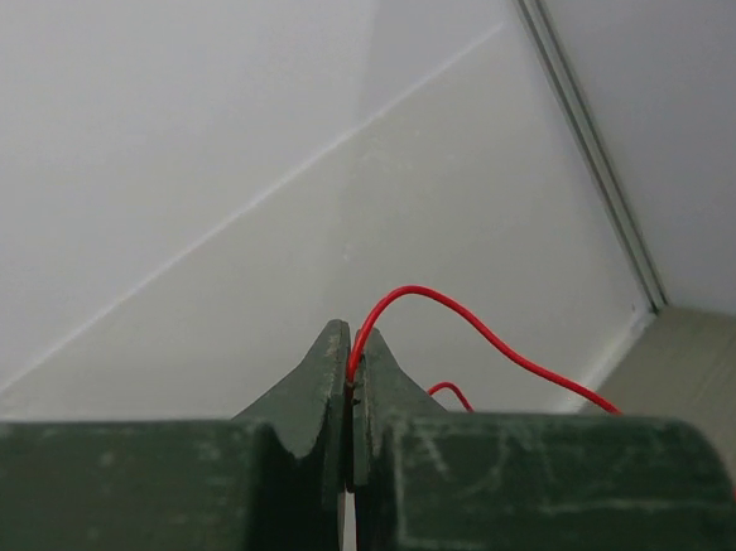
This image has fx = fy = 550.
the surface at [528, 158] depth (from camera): 84 cm
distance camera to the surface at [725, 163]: 75 cm
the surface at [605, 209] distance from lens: 94 cm
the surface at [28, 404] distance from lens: 55 cm
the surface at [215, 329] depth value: 64 cm
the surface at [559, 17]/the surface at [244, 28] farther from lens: The surface at [559, 17]
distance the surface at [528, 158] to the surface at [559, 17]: 21 cm
